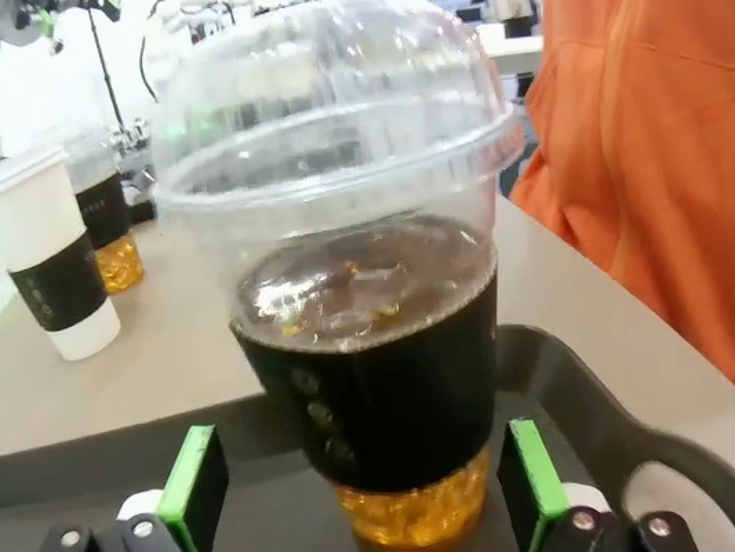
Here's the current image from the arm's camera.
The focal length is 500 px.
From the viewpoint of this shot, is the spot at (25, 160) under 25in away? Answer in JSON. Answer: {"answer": true}
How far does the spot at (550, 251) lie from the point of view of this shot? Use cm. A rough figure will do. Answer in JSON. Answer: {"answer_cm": 35}
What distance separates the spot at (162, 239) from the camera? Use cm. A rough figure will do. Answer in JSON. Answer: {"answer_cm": 57}
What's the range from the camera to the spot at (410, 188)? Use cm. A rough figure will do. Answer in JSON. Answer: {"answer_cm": 9}
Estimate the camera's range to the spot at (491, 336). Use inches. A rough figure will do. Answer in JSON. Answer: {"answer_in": 5}
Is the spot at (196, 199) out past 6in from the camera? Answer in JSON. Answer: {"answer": false}
